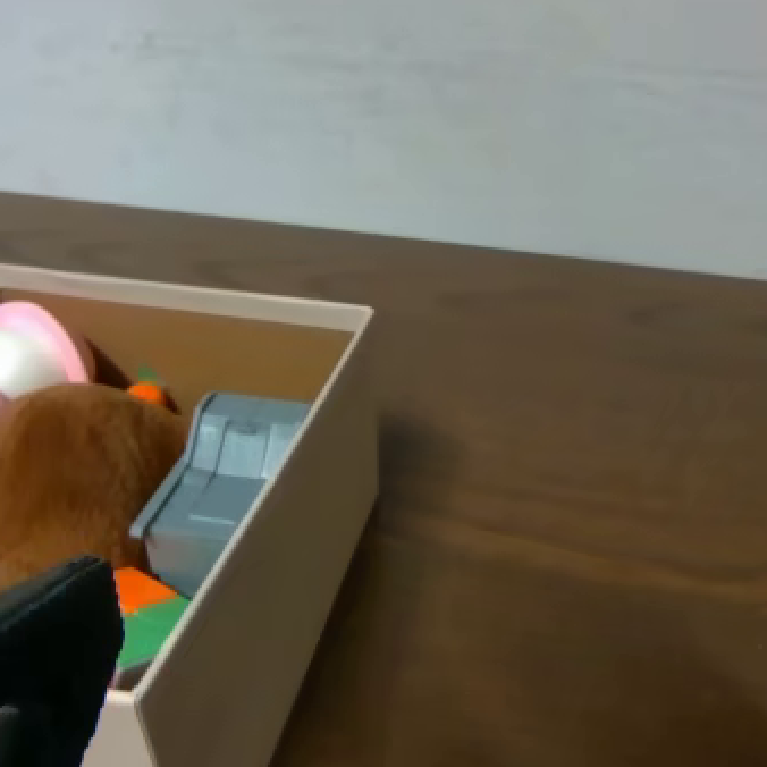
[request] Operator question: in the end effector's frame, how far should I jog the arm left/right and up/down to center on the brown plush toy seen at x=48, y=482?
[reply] 0.136 metres to the left and 0.067 metres down
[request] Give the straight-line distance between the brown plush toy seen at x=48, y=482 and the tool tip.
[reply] 0.199 metres
